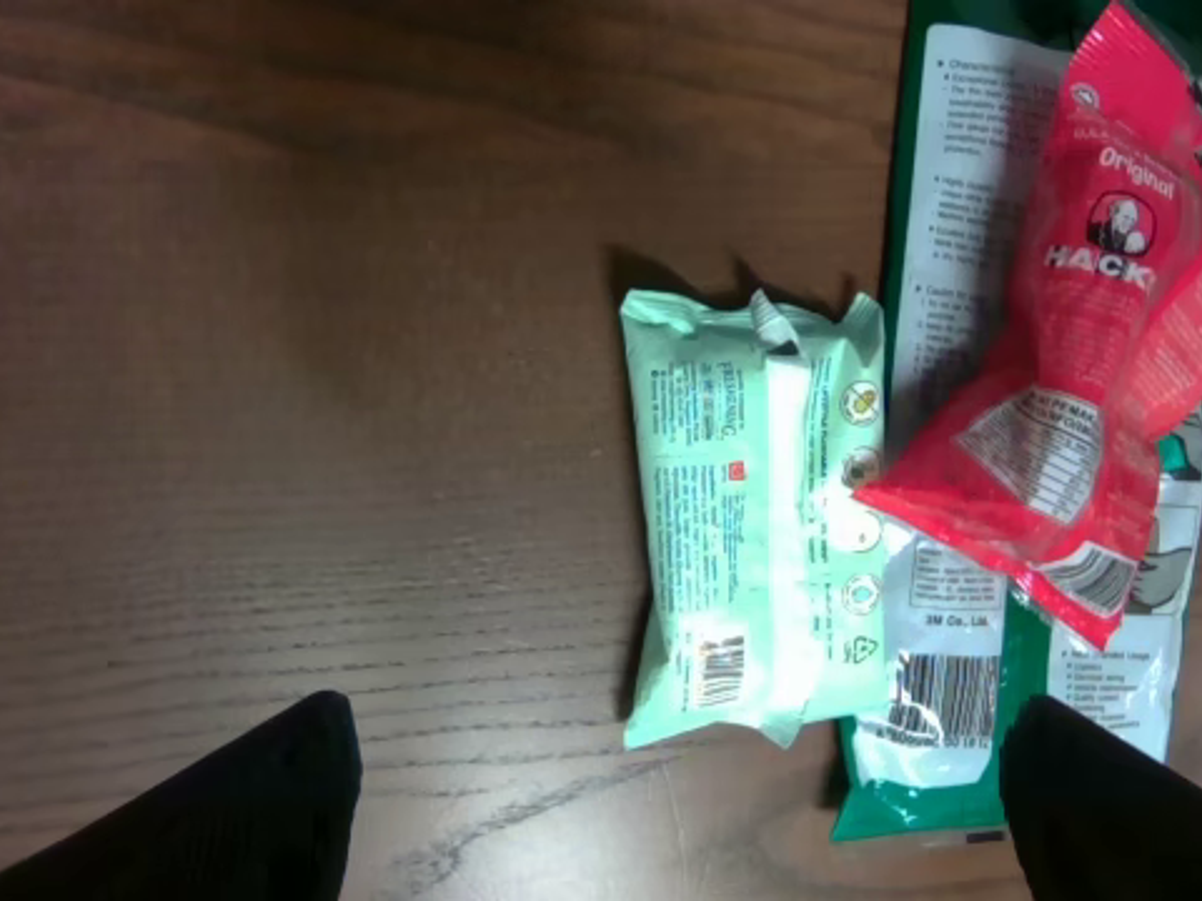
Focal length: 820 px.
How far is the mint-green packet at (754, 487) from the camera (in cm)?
24.2
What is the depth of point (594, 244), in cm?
23.1
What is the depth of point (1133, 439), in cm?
23.6
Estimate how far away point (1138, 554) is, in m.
0.242
